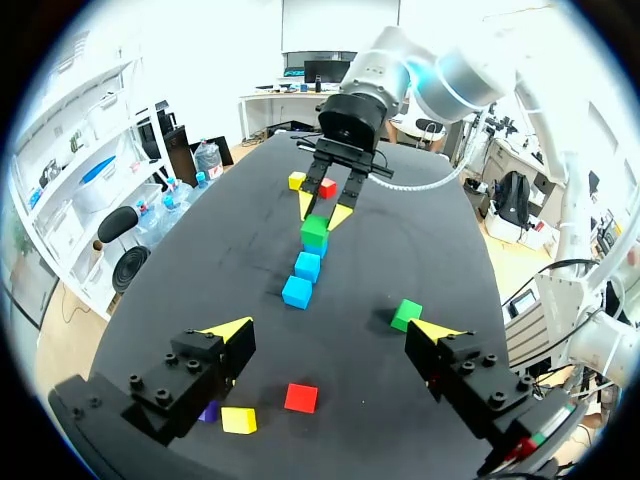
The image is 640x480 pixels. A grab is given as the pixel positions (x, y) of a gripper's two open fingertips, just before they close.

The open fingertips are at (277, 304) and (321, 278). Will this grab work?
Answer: No

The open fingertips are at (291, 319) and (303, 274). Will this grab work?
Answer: No

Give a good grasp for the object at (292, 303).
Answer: [[280, 291], [317, 301]]

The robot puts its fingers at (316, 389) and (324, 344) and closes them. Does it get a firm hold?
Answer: No

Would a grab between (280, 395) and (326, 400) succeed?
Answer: Yes

